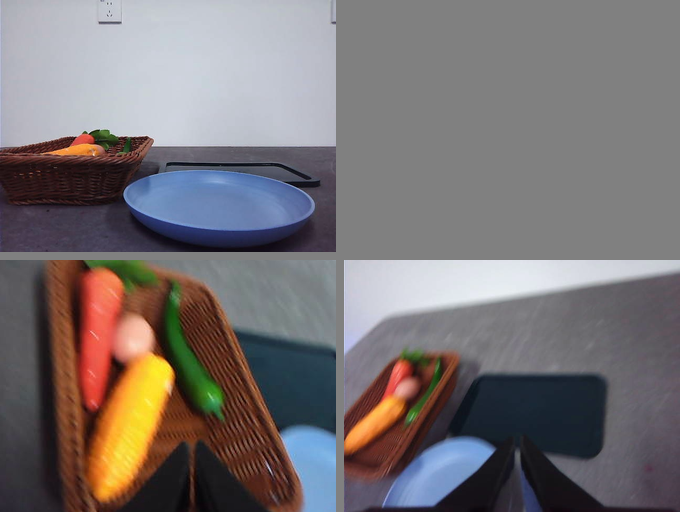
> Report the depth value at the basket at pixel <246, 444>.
37.0 cm, roughly.
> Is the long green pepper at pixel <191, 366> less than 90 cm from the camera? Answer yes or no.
Yes.
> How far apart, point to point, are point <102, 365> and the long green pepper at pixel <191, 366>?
Roughly 9.5 cm.
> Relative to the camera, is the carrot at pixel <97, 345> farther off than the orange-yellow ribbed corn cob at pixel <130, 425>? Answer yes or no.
Yes.
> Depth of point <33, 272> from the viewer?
It's about 43.7 cm away.
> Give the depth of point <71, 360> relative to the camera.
Looks like 30.7 cm.
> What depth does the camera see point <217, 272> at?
About 62.6 cm.
